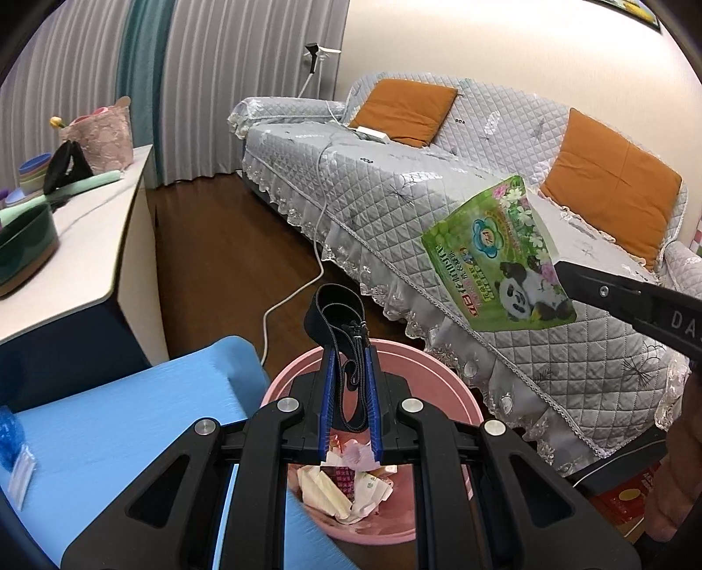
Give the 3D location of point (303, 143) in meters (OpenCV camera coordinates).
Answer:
(-0.164, -0.492, 0.829)

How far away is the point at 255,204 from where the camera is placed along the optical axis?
1362 millimetres

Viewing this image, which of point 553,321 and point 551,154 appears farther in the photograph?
point 551,154

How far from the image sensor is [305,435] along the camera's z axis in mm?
68

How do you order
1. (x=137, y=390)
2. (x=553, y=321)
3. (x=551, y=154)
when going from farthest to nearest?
(x=551, y=154) → (x=137, y=390) → (x=553, y=321)

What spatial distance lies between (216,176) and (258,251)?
1.205 meters

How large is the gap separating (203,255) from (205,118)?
4.118 ft

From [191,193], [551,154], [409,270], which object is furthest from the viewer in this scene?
[191,193]

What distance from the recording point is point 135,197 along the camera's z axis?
1.150 feet

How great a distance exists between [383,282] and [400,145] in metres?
0.672

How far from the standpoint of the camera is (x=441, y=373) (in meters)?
0.321

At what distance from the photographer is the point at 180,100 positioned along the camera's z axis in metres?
1.226

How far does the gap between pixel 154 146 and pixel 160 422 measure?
6.348ft

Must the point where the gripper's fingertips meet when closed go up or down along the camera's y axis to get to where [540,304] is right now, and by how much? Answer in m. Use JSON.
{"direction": "up", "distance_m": 0.023}

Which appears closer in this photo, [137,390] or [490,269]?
[490,269]

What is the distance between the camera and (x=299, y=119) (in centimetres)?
137.0

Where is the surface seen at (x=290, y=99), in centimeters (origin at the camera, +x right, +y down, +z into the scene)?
(-36.4, -111.4, 130.8)

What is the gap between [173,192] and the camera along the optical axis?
4.770 feet

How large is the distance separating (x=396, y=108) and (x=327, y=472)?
139.9 cm

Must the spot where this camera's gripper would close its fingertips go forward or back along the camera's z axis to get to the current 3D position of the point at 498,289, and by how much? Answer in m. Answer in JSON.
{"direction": "forward", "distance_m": 0.032}

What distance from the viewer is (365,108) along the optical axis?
1.216 meters

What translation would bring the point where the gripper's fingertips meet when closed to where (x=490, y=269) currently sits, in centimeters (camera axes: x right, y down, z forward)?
(9.2, -4.6, 3.1)

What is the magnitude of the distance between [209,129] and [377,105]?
120.8 centimetres

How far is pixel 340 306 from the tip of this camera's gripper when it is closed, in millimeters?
25

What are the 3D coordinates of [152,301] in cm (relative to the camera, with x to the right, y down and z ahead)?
(-33.8, 2.7, 36.8)

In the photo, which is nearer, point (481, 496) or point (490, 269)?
point (481, 496)

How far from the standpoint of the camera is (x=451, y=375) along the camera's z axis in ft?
1.020
